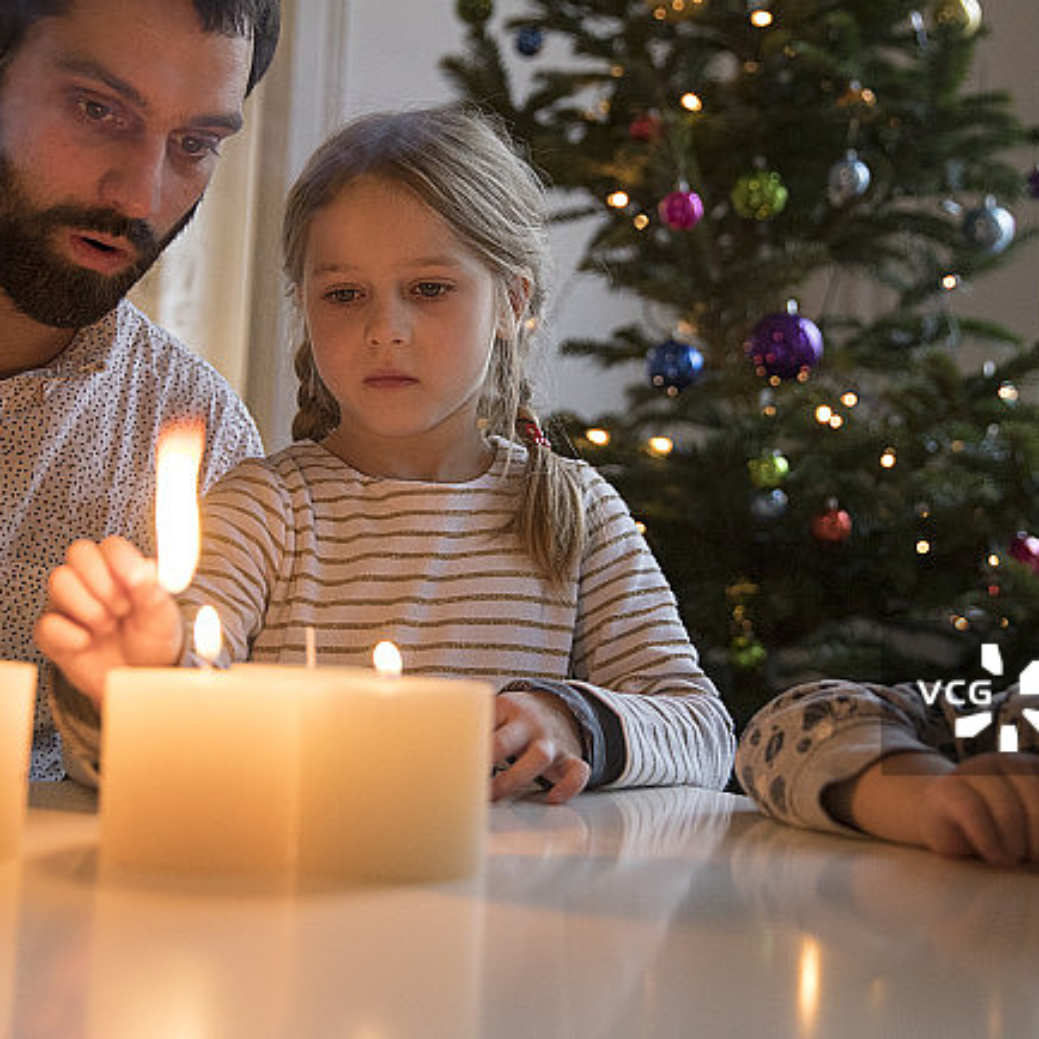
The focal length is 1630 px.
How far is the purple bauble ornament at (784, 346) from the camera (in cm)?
175.7
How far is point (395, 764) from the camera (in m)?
0.523
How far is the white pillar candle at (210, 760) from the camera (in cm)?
52.2
